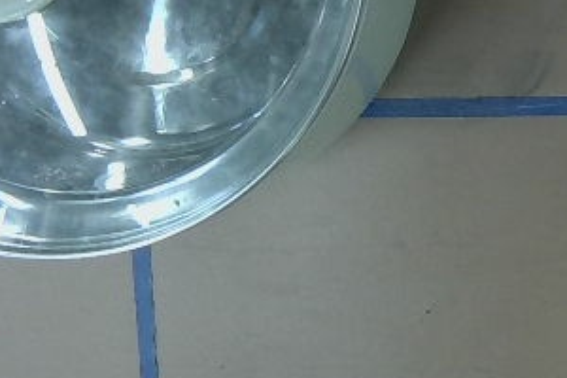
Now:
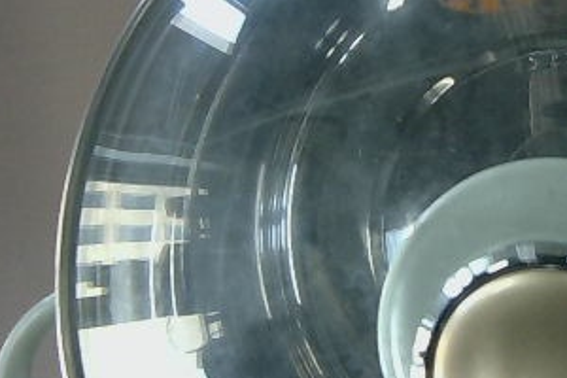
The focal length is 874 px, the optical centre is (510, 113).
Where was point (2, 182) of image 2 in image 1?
out of view
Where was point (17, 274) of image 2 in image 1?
out of view
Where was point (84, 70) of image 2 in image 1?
out of view
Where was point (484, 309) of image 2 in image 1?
out of view
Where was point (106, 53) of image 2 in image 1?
out of view
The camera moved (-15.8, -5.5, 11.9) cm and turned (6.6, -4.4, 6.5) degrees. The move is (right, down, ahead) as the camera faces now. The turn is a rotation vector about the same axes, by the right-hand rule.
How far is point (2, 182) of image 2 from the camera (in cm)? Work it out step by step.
Same point in image 1: out of view, so can't triangulate
Depth by eye ≈ 35.8 cm
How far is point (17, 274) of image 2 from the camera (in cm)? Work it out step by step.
Same point in image 1: out of view, so can't triangulate
Depth by eye ≈ 35.9 cm
